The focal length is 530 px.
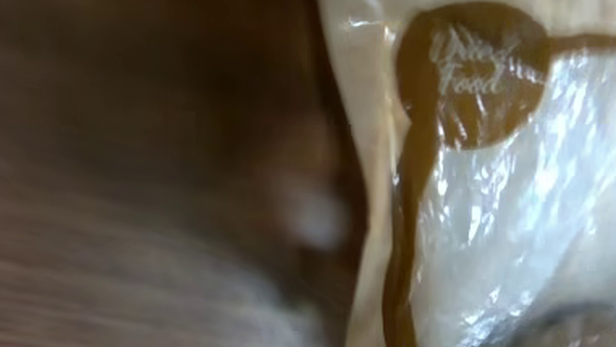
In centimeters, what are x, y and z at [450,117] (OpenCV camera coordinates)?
(2.5, -1.0, 9.3)

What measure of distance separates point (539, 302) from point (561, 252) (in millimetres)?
12

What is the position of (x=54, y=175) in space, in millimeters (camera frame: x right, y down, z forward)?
(-45, 0, 97)

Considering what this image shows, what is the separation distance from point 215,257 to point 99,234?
22 millimetres

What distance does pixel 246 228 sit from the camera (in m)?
0.101

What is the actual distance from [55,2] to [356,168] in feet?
0.180

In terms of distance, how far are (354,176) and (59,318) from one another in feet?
0.221

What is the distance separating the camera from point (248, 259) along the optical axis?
103mm

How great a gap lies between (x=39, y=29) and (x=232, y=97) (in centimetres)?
3.1

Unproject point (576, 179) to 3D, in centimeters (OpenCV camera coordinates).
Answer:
(5.2, 0.1, 9.7)

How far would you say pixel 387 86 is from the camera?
0.090 metres

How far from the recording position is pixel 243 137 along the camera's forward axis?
3.70 inches

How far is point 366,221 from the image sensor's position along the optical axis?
0.328 ft

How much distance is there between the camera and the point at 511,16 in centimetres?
8.6

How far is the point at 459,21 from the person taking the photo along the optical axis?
8.6 cm

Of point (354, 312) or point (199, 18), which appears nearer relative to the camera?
point (199, 18)

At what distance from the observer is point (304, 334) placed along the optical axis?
0.361 feet

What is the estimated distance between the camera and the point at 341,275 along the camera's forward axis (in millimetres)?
104
